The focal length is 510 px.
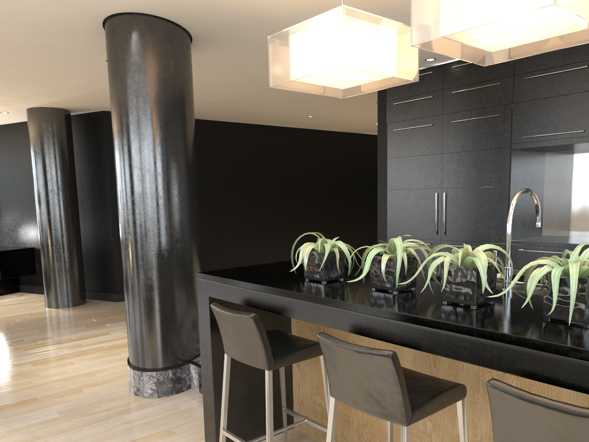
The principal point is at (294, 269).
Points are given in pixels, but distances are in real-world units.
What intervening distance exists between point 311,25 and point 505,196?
2.97 m

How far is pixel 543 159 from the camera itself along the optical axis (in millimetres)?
4968

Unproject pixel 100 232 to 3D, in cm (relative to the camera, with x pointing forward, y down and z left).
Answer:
(747, -54, 285)

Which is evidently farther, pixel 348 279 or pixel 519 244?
pixel 519 244

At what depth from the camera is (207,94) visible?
245 inches

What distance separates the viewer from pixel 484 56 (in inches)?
90.2

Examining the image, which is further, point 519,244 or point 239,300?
point 519,244

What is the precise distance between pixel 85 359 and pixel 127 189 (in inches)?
78.3

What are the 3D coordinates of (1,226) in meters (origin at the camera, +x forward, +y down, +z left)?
(8.54, -0.73, 4.93)

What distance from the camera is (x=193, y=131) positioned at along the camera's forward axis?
401 cm

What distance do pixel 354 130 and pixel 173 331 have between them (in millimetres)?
7234

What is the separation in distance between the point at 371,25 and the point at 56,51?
3.15 metres

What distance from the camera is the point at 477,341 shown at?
1.55 meters

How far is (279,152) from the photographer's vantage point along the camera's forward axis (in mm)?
9160

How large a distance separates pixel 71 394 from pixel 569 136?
4.49 metres

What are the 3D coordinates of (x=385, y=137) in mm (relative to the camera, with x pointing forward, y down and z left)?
(5631, -1468, -1011)

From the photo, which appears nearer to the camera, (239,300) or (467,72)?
(239,300)

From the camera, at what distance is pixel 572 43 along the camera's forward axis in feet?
6.63

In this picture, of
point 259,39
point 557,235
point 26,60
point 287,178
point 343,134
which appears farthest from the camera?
point 343,134

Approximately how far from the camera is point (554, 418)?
4.18 feet

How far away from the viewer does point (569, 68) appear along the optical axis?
4.11m

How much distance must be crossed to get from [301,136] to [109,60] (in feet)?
20.1

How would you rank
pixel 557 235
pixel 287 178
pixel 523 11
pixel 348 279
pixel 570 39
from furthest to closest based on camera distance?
pixel 287 178, pixel 557 235, pixel 348 279, pixel 570 39, pixel 523 11
